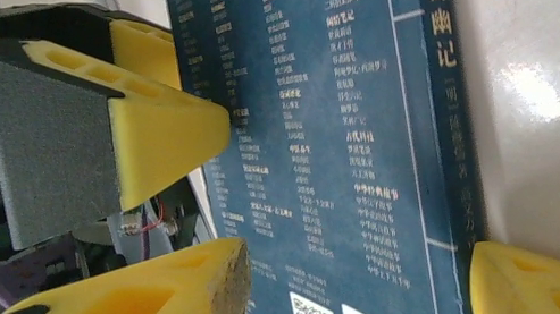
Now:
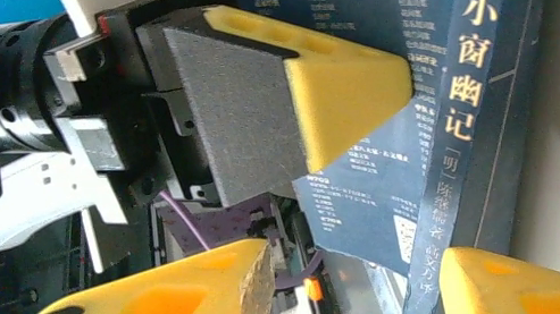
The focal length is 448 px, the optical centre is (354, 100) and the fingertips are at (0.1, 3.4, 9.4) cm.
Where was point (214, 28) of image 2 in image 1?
[33, 61]
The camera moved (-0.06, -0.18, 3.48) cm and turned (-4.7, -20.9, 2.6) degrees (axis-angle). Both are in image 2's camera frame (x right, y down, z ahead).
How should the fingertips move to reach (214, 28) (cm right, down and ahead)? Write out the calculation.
Match in image 1: (33, 61)
Lens distortion: too large to triangulate
Depth by eye ≈ 12.4 cm
Right of the camera = (x - centre x) * depth / focal length = (214 - 354) * 12.4 / 448 = -3.9 cm
Down from the camera = (y - centre y) * depth / focal length = (28 - 100) * 12.4 / 448 = -2.0 cm
Offset = (right, down, depth) - fingertips = (-3.9, -2.0, 12.4) - (0.1, 3.4, 9.4) = (-4.0, -5.4, 3.0) cm
Would closing now pinch that exact spot? no
